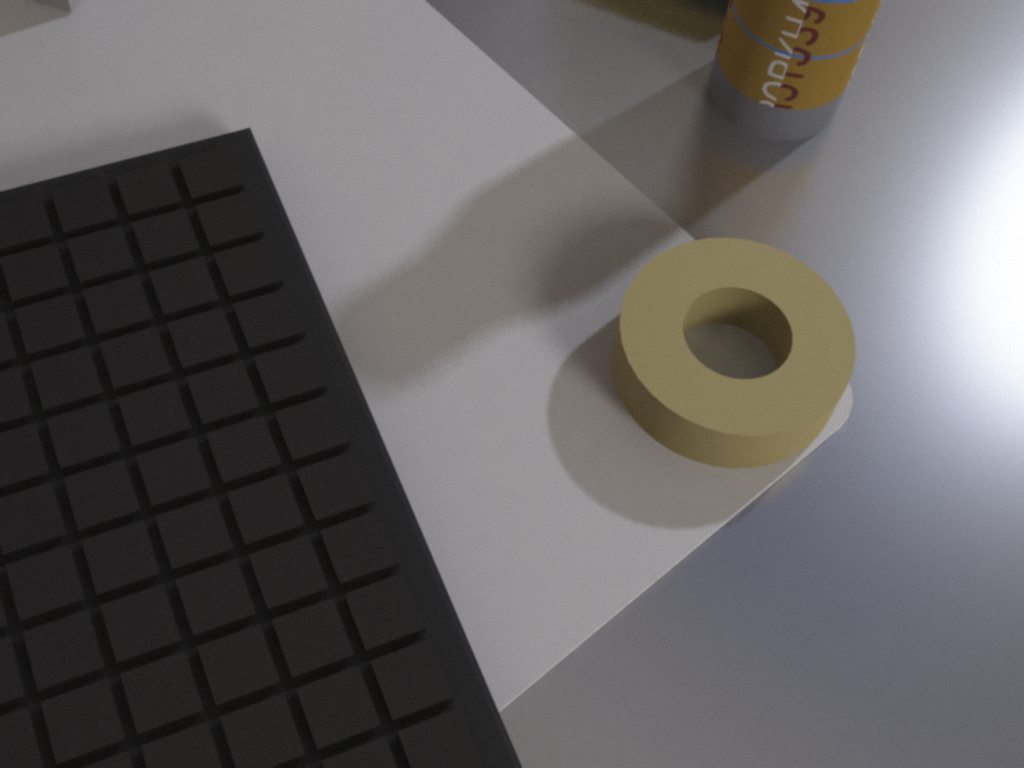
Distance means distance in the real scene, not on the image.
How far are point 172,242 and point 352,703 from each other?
14.9 cm

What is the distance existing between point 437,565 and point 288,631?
4.8 centimetres

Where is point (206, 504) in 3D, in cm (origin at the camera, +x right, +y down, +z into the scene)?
(-7.9, 3.1, 35.6)

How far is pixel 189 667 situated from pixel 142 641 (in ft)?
0.045

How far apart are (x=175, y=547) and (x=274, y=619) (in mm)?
33

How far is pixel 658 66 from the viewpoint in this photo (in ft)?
1.568

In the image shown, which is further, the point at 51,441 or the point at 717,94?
the point at 717,94

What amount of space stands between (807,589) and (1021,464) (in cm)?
8.1

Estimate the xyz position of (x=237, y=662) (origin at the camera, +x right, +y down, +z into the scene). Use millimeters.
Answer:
(-67, 68, 334)

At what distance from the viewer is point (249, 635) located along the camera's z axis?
1.108 ft

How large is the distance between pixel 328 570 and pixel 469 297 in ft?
0.344

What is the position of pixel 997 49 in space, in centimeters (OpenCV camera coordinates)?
(17.6, -12.1, 49.5)

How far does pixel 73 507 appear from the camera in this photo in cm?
35.2

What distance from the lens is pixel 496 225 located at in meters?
0.433

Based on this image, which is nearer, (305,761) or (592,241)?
(305,761)

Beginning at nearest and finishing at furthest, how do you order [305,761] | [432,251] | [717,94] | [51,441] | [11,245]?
[305,761], [51,441], [11,245], [432,251], [717,94]

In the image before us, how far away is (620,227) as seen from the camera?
1.430 ft

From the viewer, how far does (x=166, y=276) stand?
0.392 m

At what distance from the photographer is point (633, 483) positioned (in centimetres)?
38.7

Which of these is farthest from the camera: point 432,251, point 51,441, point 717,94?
point 717,94

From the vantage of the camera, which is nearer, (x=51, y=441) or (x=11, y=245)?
(x=51, y=441)

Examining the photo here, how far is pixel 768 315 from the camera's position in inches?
16.00

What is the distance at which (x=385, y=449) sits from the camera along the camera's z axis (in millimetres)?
373
